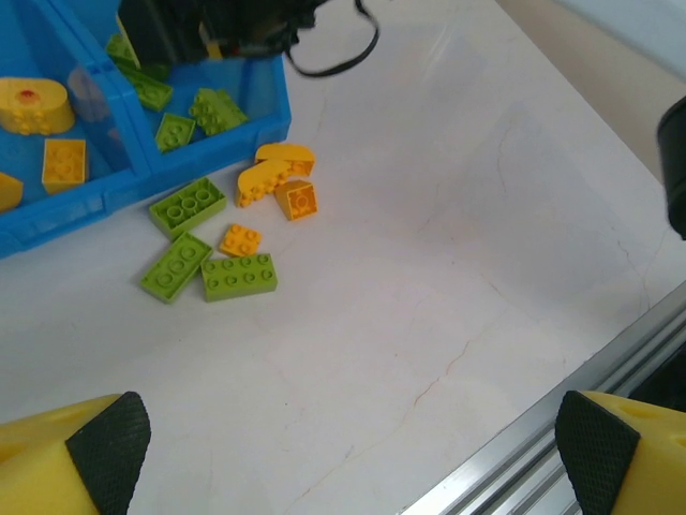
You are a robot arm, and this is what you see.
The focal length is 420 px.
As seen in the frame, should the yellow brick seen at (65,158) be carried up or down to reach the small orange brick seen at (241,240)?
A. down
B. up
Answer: A
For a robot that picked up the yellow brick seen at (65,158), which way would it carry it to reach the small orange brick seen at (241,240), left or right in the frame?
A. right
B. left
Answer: A
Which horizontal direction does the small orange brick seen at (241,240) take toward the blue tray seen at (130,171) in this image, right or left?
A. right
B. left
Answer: B
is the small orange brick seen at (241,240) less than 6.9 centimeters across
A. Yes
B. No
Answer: A
